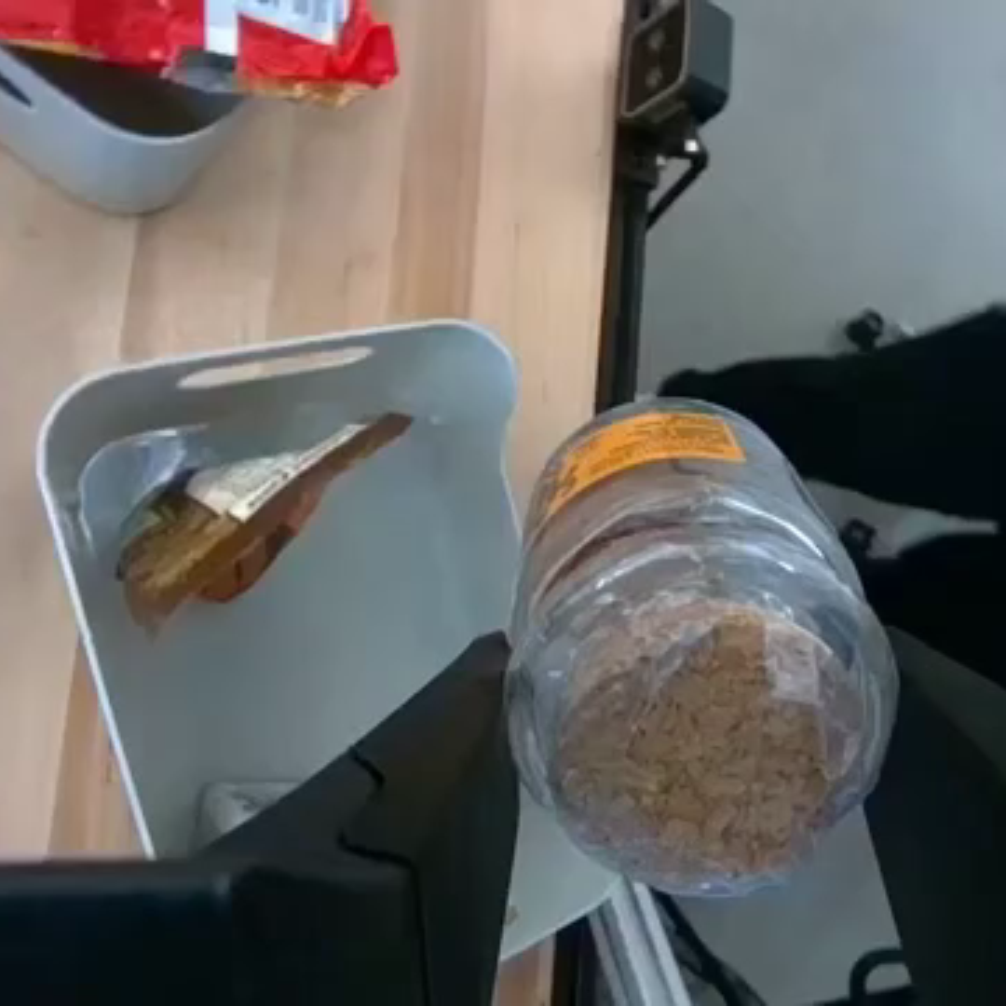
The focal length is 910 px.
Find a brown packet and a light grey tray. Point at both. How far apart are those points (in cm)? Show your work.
Brown packet: pixel (233, 515), depth ≈ 22.0 cm
Light grey tray: pixel (115, 129), depth ≈ 23.9 cm
Difference in the image plane ≈ 11.0 cm
Depth difference = 23.9 - 22.0 = 1.9 cm
Total distance = √(difference in the image plane² + depth difference²) = √(11.0² + 1.9²) = 11.2 cm
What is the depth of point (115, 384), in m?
0.234
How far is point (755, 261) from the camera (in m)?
1.524
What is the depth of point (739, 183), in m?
1.515
